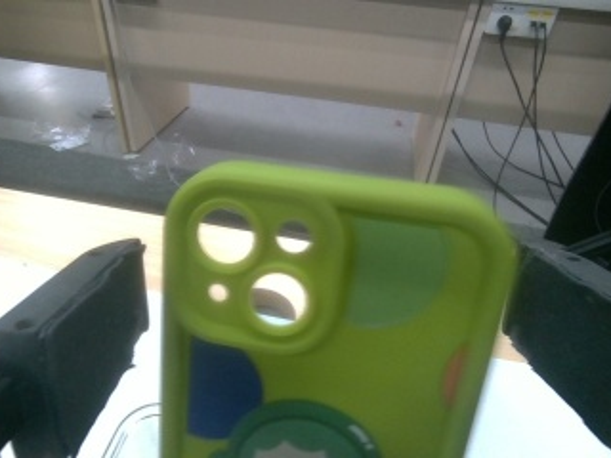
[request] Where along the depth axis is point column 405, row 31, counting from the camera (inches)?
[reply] 49.1 inches.
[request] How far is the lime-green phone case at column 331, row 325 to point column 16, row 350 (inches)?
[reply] roughly 2.1 inches
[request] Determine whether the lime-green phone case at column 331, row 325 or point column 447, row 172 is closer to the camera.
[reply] The lime-green phone case at column 331, row 325 is nearer.
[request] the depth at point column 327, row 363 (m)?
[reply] Point column 327, row 363 sits about 0.087 metres away.
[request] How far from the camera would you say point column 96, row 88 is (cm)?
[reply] Looks like 215.3 centimetres.
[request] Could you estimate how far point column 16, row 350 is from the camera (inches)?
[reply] Point column 16, row 350 sits about 2.3 inches away.
